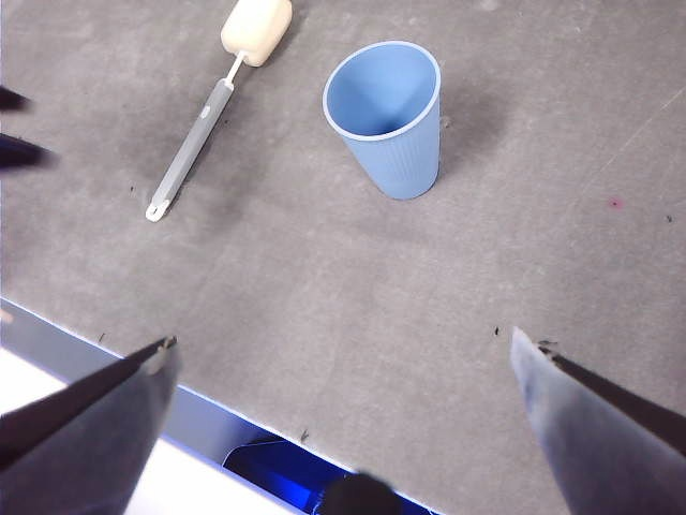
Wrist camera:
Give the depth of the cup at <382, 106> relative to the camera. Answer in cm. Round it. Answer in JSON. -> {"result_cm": 39}
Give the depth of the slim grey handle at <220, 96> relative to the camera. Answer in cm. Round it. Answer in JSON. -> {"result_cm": 50}
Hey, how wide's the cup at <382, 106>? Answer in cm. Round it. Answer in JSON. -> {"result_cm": 8}
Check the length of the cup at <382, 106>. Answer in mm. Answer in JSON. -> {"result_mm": 109}
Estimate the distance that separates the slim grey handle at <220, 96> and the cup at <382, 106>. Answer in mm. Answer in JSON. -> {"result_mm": 198}
